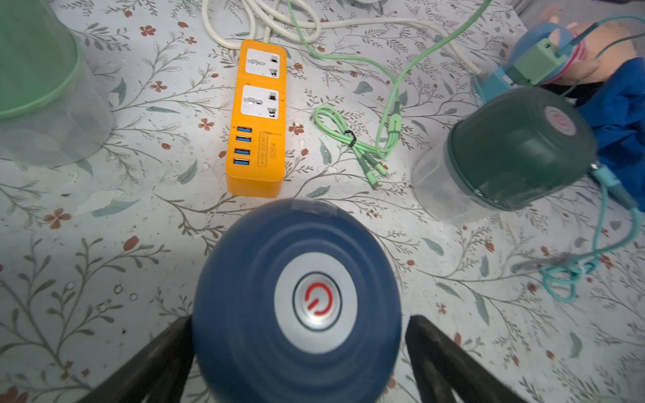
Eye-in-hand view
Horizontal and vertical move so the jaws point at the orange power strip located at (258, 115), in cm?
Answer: Left: 4.3 centimeters, then up: 6.0 centimeters
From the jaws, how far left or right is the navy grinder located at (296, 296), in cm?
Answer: Left: 0.4 centimeters
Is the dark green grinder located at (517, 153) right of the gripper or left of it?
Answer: Right
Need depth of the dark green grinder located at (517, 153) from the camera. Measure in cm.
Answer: 16.5 centimeters
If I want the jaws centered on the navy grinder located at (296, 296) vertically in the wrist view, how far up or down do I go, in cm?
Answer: Up: 2.5 centimeters
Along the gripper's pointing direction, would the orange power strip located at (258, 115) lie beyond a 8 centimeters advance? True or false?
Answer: True
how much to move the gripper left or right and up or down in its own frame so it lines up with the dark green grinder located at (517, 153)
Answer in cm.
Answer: Right: 15.5 centimeters, then up: 4.1 centimeters
